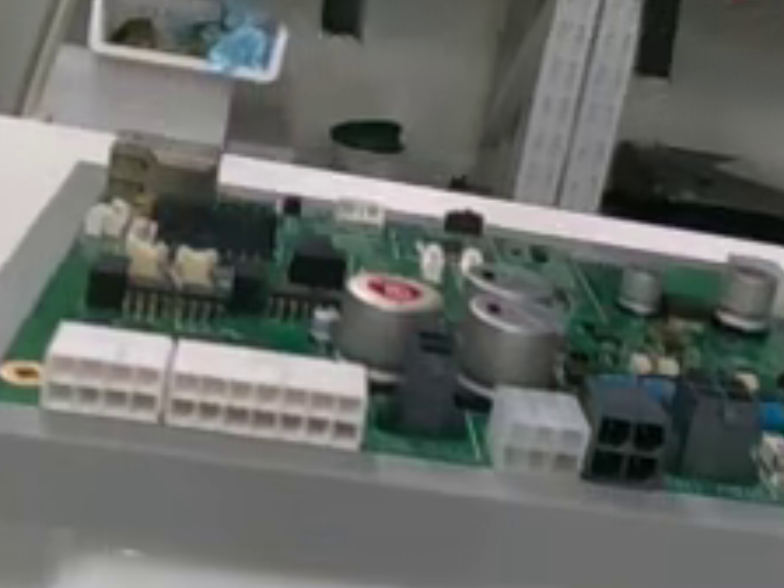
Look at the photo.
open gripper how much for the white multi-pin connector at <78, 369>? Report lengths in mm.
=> 19 mm.
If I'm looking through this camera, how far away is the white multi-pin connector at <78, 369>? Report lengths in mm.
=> 220 mm.
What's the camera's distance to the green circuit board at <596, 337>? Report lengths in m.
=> 0.304 m.
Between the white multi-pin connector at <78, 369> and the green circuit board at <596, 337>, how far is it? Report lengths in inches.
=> 4.8 in.
